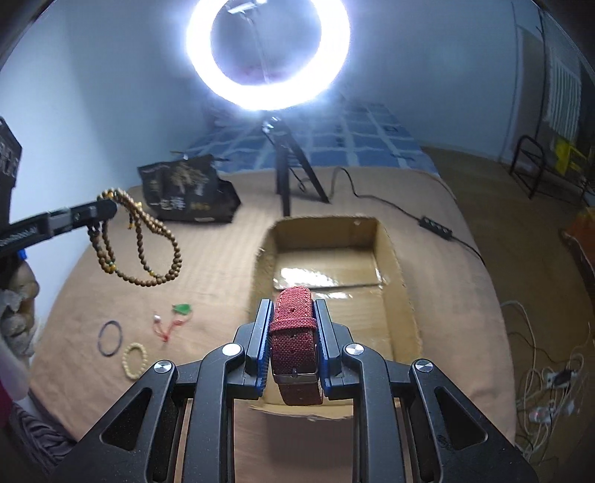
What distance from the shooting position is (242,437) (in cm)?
19.0

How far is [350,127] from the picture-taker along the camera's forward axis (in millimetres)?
838

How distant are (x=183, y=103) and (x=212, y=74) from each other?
0.784 metres

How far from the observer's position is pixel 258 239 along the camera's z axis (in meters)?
0.411

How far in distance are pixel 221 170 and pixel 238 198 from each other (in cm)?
24.7

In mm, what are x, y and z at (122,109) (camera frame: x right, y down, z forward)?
(-594, -480, 522)

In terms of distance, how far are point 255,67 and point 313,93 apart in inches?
4.02

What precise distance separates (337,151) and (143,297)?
0.651 metres

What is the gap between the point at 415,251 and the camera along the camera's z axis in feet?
1.138

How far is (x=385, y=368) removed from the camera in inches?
2.60

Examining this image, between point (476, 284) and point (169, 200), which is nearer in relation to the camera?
point (476, 284)

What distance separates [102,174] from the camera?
0.516 meters

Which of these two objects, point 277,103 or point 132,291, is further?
point 132,291

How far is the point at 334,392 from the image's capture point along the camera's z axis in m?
0.065

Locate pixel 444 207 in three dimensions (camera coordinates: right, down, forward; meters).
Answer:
(0.335, -0.089, 0.421)

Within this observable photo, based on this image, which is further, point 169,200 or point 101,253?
point 169,200

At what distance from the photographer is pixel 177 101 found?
0.793m

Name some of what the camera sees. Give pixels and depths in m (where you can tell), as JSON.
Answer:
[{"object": "bed", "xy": [208, 253], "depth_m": 0.402}, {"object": "cardboard box", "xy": [391, 238]}, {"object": "red fabric watch strap", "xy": [294, 327], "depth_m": 0.090}]
